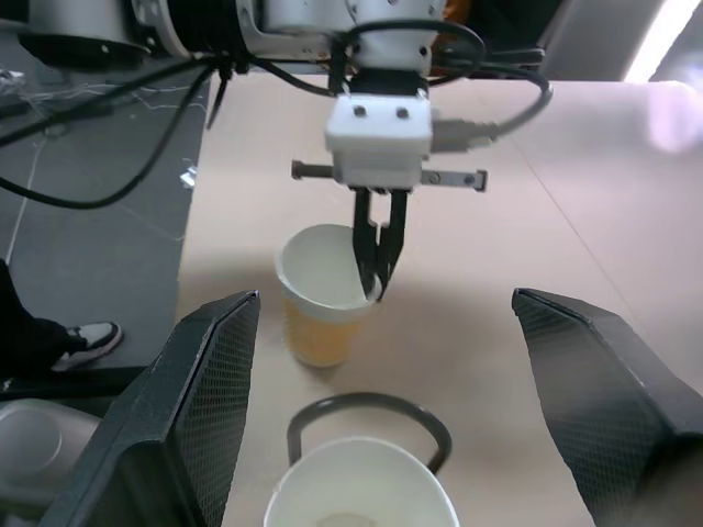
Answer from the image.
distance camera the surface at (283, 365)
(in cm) ~31.7 cm.
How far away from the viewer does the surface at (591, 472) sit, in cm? ~7.2 cm.
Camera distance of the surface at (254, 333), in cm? ~9.6 cm.
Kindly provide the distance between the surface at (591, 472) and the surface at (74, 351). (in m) ~1.327 m.
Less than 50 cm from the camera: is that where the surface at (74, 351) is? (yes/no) No.
